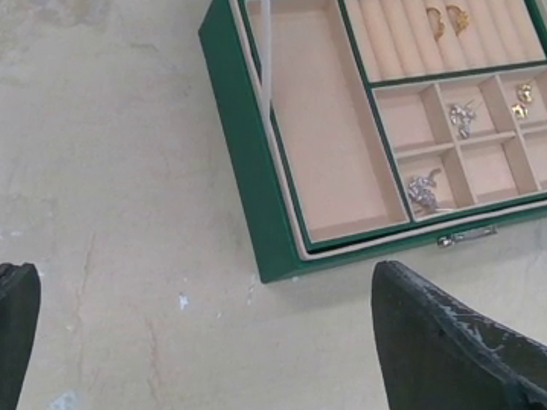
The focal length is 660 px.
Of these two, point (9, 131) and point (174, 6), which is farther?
point (174, 6)

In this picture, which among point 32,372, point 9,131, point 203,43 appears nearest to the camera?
point 32,372

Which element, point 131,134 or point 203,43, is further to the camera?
point 203,43

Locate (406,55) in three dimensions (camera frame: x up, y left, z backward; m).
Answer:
(0.093, -0.081, -0.406)

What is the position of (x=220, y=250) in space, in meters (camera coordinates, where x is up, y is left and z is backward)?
(-0.027, 0.033, -0.394)

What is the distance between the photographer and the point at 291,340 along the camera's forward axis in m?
0.396

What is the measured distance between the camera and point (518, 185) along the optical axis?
42.5 cm

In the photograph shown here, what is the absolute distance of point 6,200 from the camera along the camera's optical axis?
0.360 metres

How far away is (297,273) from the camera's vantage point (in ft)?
1.246

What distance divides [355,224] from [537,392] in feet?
0.990

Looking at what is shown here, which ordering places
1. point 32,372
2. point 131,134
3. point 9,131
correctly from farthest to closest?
point 131,134 → point 9,131 → point 32,372

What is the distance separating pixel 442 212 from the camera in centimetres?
38.6

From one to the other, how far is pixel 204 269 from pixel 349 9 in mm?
181

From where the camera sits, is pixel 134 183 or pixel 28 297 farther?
pixel 134 183

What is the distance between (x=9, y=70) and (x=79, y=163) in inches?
2.78

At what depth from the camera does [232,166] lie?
40.8 cm

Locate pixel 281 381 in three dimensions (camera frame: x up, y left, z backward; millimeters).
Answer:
(-102, -4, -387)

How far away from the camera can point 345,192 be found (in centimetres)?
38.4

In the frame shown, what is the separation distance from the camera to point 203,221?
0.395 m

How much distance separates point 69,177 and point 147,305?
0.285 feet

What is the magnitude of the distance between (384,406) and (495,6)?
10.60 inches

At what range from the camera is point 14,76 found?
37.8 centimetres

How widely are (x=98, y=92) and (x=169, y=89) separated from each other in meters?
0.045
